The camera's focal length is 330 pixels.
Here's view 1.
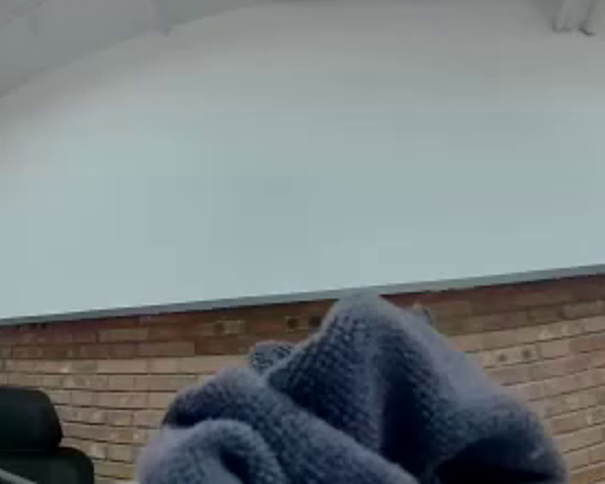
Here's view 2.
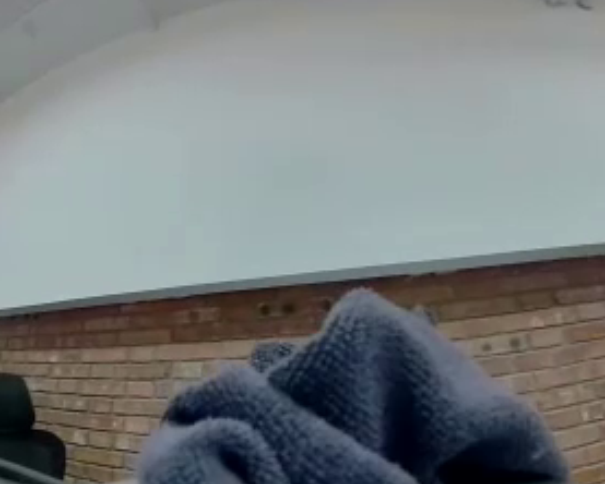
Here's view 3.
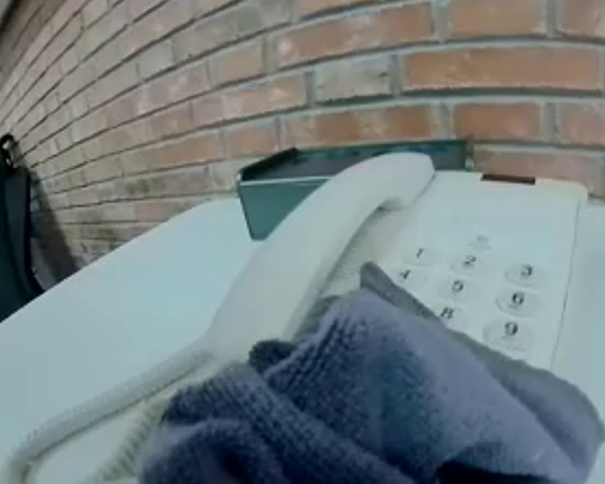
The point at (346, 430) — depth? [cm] Approximately 6.6 centimetres
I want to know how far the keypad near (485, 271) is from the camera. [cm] Approximately 14.7 centimetres
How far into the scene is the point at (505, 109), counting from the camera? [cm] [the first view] Approximately 111.4 centimetres
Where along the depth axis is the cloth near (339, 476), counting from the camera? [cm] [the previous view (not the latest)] Approximately 5.7 centimetres
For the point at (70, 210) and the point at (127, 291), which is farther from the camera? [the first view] The point at (70, 210)
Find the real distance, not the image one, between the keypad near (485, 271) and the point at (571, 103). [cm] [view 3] Approximately 29.4 centimetres
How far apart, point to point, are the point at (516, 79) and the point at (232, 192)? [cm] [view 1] Approximately 126.8 centimetres
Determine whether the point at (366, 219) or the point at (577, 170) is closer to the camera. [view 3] The point at (366, 219)
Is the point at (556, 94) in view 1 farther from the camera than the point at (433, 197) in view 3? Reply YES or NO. YES
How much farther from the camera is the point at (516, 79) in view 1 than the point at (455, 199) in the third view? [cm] 99.0 centimetres
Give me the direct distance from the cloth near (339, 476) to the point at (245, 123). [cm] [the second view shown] Approximately 127.2 centimetres
